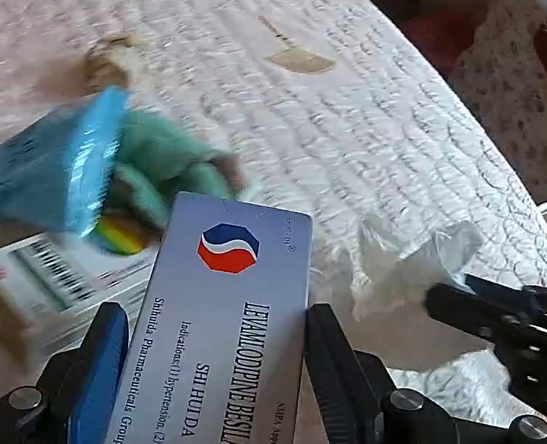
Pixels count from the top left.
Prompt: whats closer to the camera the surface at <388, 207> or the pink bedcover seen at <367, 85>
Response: The surface at <388, 207>.

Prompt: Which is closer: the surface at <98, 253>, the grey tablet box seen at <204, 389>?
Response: The grey tablet box seen at <204, 389>.

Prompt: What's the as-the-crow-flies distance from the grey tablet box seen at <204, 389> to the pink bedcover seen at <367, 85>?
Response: About 37.7 cm.

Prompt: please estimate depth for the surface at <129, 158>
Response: About 21.9 cm.

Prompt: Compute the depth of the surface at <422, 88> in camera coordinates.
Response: About 44.8 cm.

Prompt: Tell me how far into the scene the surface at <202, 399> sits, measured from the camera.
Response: About 9.8 cm.

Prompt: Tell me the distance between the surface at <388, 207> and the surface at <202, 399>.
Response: About 25.4 cm.

